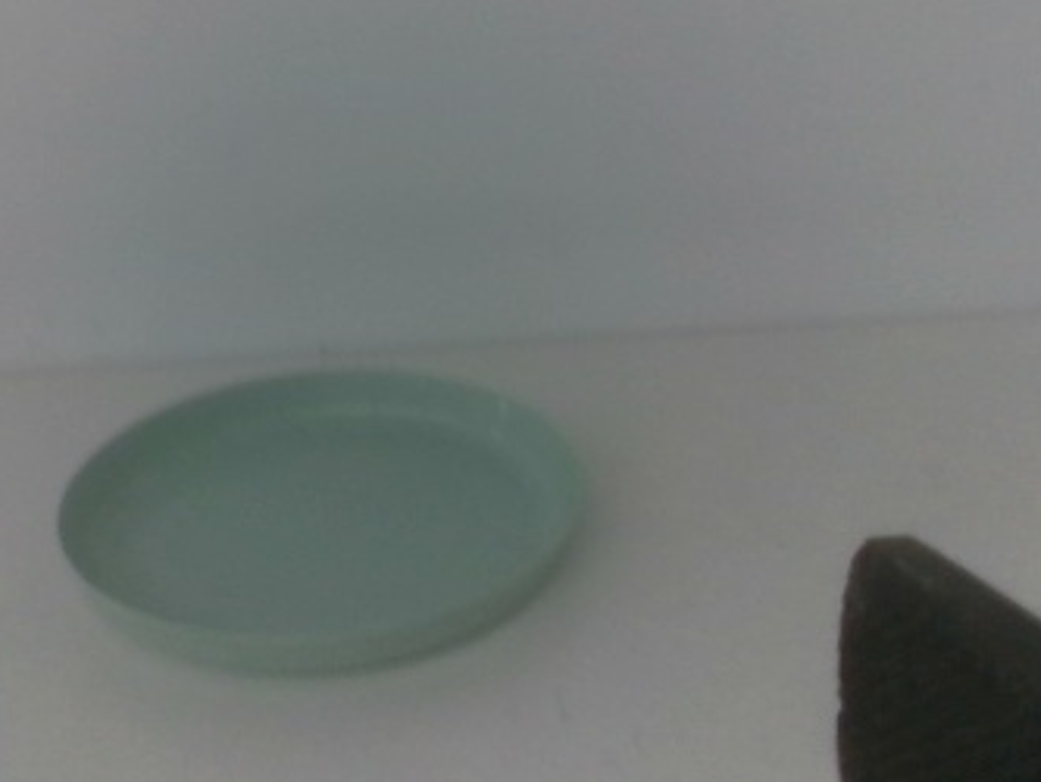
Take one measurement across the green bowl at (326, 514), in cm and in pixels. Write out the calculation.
Actual size ≈ 18.8 cm
Opposite edges: (60, 522), (576, 522)
Apparent size = 576 - 60 = 516 px
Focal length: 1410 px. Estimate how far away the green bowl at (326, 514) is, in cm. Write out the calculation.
Distance from the camera = focal length × actual size / apparent size = 1410 × 18.8 / 516 = 51.4 cm
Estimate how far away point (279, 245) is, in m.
0.648
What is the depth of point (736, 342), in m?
0.647
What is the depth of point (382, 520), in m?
0.526
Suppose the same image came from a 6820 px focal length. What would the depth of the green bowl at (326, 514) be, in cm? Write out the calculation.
Distance from the camera = focal length × actual size / apparent size = 6820 × 18.8 / 516 = 248.5 cm
